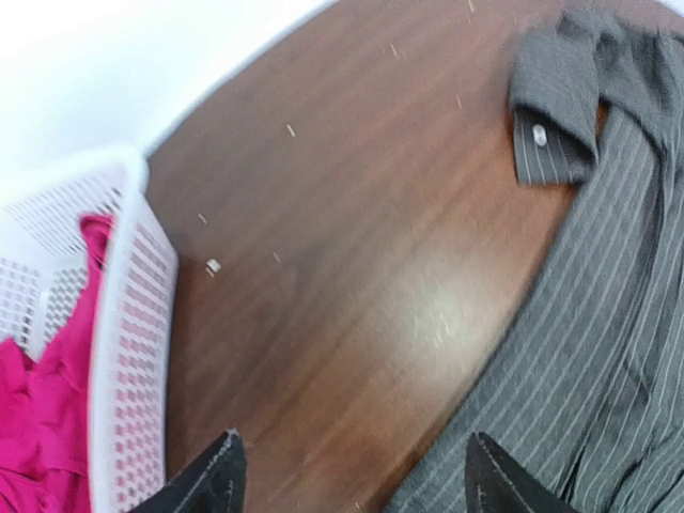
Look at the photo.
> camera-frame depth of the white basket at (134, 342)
0.194m
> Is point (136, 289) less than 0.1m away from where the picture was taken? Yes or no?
No
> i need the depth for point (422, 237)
0.254m
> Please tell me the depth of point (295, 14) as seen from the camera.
0.381m
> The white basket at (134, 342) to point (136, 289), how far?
0.034m
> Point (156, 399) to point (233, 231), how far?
0.145m
